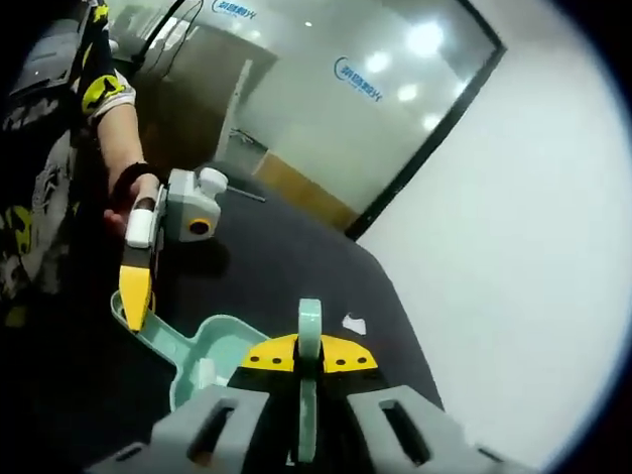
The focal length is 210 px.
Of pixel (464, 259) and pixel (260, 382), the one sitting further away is pixel (464, 259).
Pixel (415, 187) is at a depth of 836 millimetres.
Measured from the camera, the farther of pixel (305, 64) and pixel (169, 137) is pixel (169, 137).
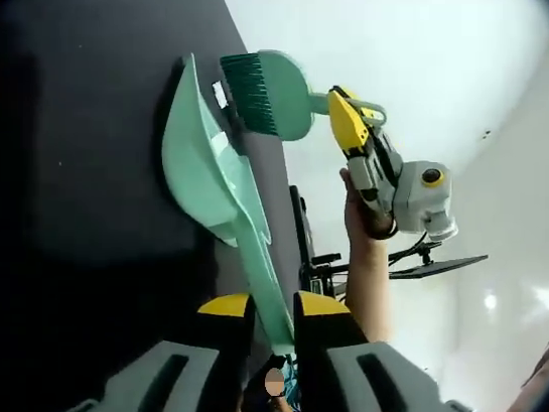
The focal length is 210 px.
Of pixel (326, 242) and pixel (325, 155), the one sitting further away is pixel (326, 242).
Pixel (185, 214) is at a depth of 123 millimetres.
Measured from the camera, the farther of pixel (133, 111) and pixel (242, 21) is pixel (242, 21).
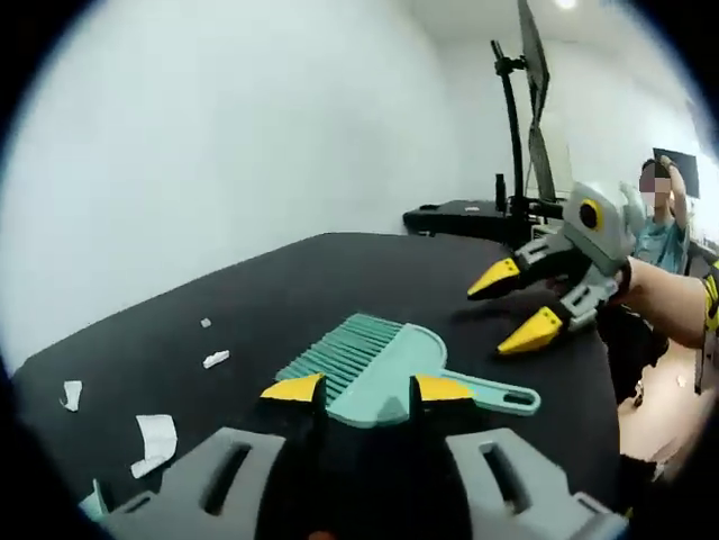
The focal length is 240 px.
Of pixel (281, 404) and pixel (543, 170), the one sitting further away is pixel (543, 170).
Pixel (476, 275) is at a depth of 334 millimetres.
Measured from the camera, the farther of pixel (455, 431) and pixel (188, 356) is pixel (188, 356).
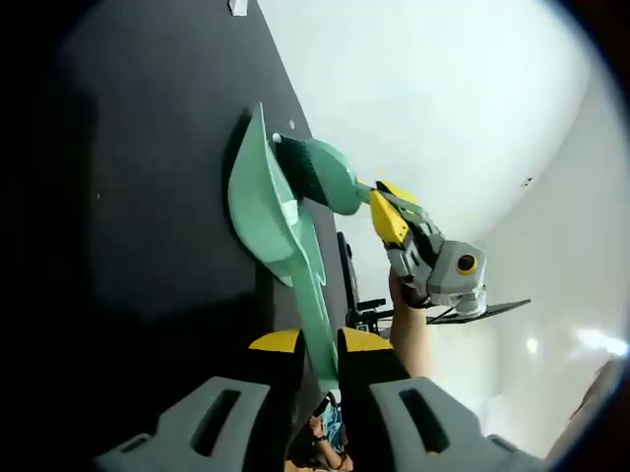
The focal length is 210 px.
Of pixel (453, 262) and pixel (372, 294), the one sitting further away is pixel (372, 294).
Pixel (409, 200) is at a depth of 206 millimetres.
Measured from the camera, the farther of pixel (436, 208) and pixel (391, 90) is pixel (436, 208).
